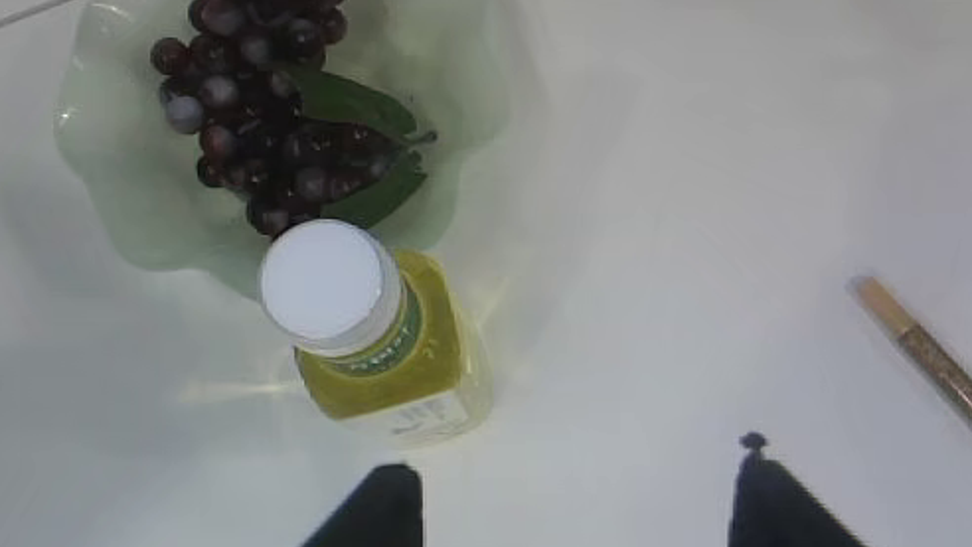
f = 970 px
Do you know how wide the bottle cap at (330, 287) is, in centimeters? approximately 4.4 cm
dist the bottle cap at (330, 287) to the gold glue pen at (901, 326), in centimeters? approximately 30.5 cm
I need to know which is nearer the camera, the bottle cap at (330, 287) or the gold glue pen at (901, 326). the bottle cap
